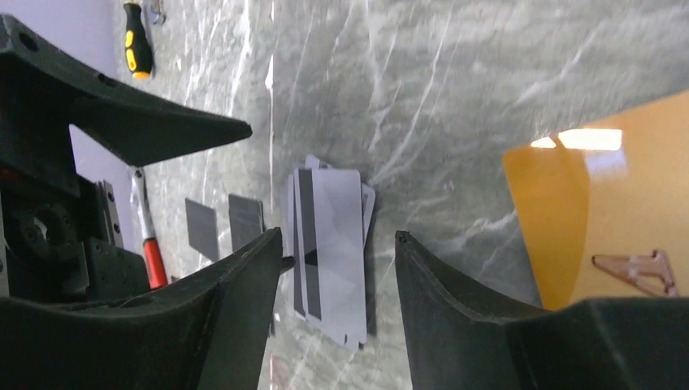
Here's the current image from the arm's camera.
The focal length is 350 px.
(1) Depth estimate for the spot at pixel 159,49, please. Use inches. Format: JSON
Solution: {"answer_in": 15.1}
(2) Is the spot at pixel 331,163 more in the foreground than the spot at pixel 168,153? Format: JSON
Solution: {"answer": true}
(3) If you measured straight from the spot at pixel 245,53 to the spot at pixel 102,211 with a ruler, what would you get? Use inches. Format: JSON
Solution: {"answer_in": 5.2}
